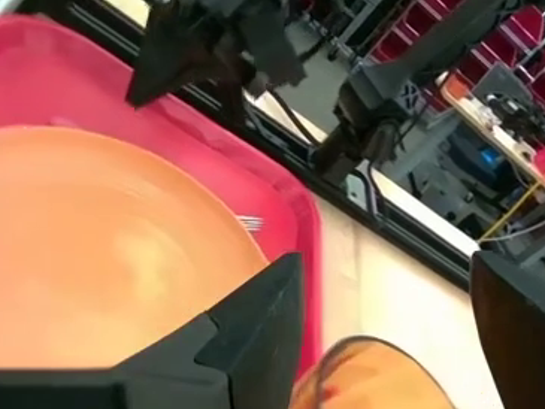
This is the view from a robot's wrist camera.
claw tip to the cup @ (375,394) distance: 5.1 inches.
